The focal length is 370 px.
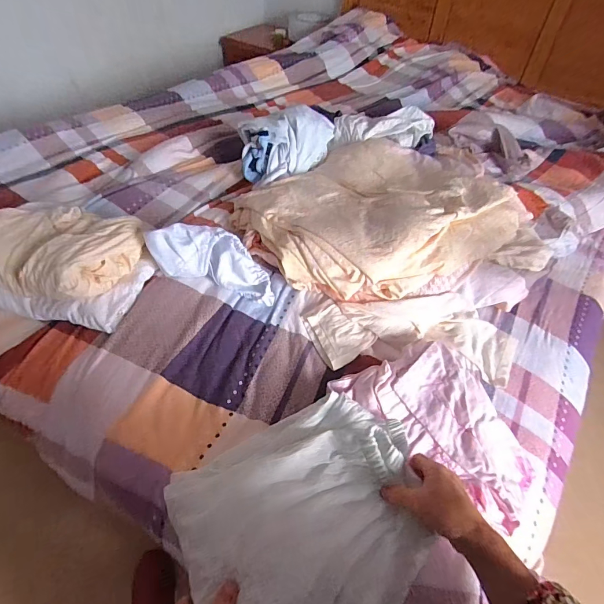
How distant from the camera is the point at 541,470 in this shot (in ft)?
1.805

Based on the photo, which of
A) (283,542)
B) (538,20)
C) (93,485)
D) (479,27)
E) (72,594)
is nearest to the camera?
(283,542)

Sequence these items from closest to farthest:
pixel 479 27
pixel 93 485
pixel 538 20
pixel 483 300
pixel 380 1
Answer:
1. pixel 93 485
2. pixel 483 300
3. pixel 538 20
4. pixel 479 27
5. pixel 380 1

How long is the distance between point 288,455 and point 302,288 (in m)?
0.326

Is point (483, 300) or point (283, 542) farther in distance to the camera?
point (483, 300)

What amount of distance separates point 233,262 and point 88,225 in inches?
11.12

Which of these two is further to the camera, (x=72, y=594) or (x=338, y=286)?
(x=72, y=594)

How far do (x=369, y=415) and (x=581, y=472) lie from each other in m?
0.911

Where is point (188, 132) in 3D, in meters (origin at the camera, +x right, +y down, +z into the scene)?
(-0.318, -0.481, 1.091)

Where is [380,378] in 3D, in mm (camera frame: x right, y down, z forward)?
(122, 116, 560)

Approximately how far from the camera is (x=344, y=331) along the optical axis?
25.48 inches

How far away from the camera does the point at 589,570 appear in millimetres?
898

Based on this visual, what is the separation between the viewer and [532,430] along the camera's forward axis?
1.933 feet

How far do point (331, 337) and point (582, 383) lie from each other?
1.614 ft

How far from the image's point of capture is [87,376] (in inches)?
23.29

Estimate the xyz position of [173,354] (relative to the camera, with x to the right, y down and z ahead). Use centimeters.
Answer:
(-20.8, 8.7, 62.2)

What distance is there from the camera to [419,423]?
535 mm

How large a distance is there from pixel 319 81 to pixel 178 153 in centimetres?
75.0

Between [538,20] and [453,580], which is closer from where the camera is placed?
[453,580]

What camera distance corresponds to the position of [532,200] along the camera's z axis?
2.880ft

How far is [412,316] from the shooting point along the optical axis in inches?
26.23

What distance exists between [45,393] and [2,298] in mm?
195

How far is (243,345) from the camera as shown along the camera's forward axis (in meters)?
0.643
